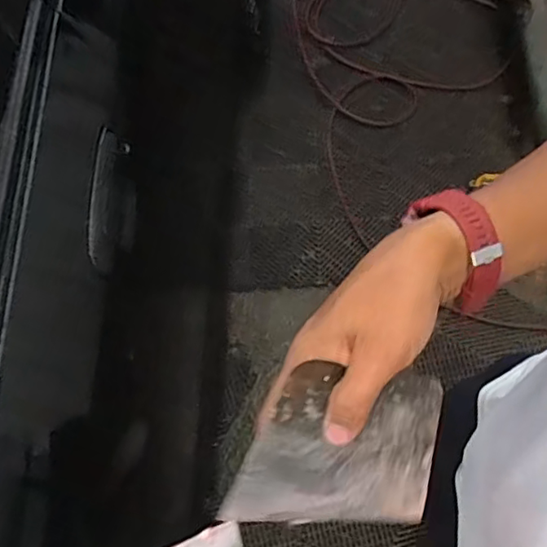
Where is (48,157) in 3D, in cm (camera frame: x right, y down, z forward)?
(-55.7, -28.4, 168.3)

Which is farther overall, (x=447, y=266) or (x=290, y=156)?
(x=290, y=156)

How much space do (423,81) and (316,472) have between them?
1.844 meters

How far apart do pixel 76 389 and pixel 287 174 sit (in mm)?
885

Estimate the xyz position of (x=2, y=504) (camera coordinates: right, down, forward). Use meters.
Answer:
(-0.432, 0.382, 1.026)

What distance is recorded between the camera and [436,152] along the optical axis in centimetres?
188.6

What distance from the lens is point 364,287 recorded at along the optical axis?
34.5 cm

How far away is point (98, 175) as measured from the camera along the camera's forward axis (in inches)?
33.36

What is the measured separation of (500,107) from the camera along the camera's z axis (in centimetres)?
187.4

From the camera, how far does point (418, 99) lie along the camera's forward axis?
1.970m

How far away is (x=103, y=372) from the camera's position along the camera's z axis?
4.799 ft

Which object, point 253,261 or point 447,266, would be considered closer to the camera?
point 447,266

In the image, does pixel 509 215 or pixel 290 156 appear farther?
pixel 290 156

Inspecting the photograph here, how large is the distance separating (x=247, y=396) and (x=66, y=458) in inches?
17.68

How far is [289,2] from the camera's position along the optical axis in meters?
2.083

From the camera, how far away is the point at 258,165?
188.9 cm

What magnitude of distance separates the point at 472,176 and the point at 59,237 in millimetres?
1157

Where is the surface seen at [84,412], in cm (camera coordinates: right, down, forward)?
(-42.0, 32.7, 143.3)

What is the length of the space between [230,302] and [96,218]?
889 mm

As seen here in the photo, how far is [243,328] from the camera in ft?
5.531

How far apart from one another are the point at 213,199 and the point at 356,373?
4.769 feet
